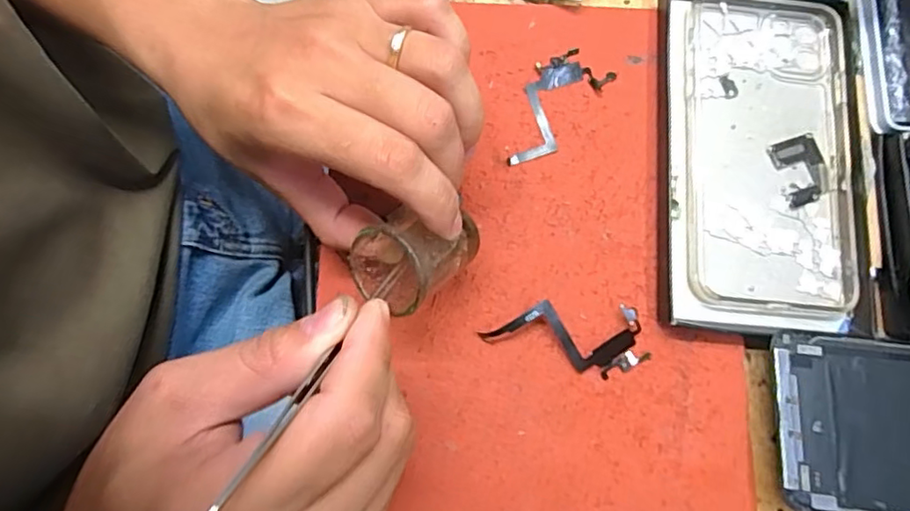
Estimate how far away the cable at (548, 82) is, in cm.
30.4
